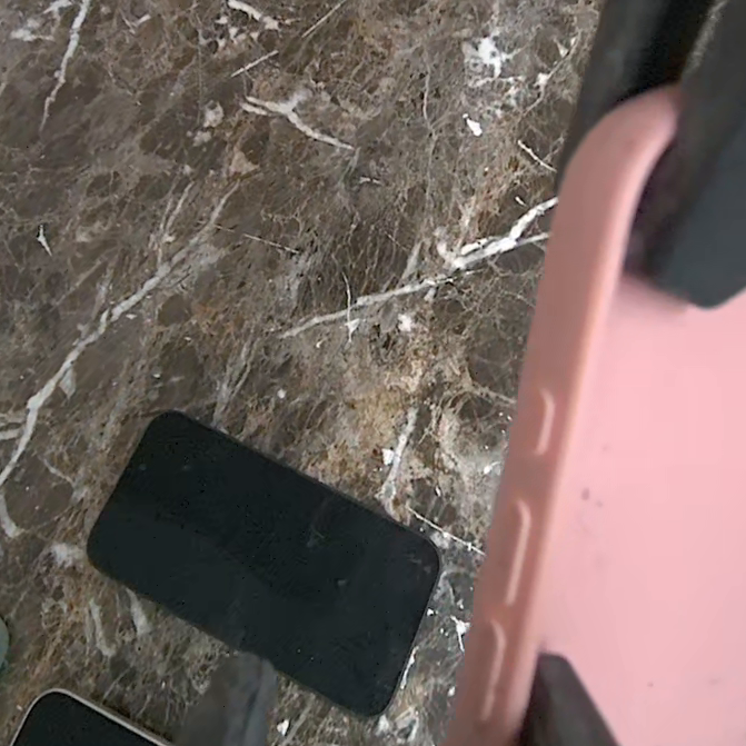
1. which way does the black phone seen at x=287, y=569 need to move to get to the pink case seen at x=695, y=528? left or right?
right
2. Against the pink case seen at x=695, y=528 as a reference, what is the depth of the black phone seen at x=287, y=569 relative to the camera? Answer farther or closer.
farther
